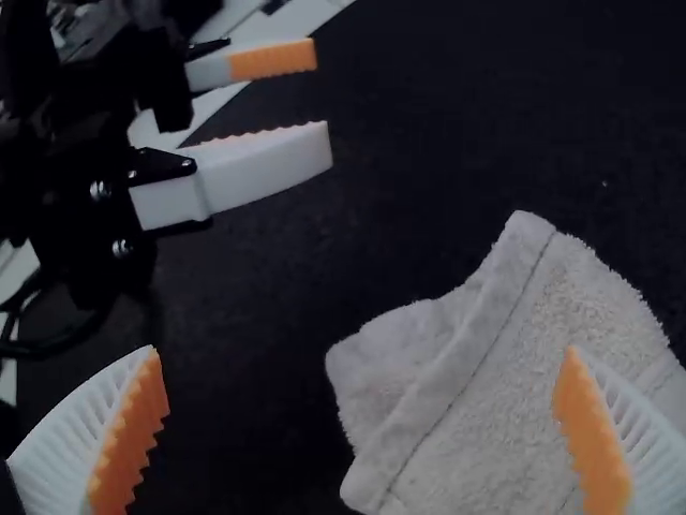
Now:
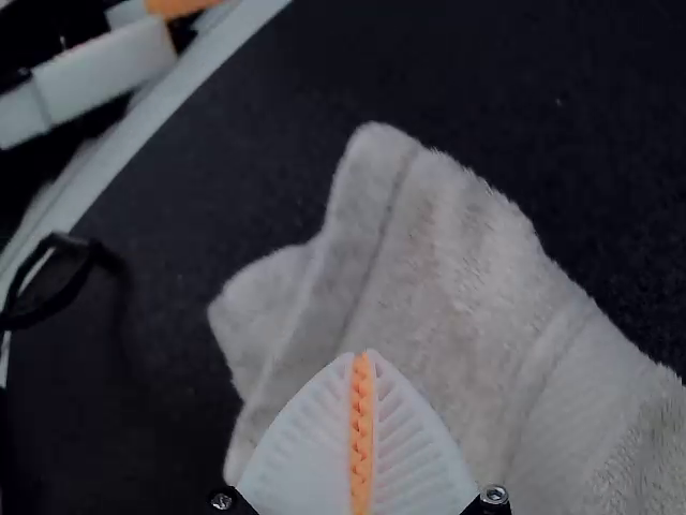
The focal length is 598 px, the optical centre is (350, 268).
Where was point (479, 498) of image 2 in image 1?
out of view
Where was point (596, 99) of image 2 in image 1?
[638, 177]
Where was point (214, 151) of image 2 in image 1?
hidden
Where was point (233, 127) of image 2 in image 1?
hidden
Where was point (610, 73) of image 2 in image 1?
[650, 152]
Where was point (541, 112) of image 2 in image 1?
[588, 185]
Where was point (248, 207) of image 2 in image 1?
[291, 249]
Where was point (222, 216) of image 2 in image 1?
[262, 254]
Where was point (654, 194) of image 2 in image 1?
out of view
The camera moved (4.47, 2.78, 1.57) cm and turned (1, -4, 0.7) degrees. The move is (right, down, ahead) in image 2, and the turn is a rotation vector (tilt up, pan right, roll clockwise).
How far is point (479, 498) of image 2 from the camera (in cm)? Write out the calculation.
In image 1: out of view, so can't triangulate
Depth ≈ 9.9 cm
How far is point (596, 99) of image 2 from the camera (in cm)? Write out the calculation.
In image 1: (638, 177)
Lens distortion: too large to triangulate
Depth ≈ 20.1 cm
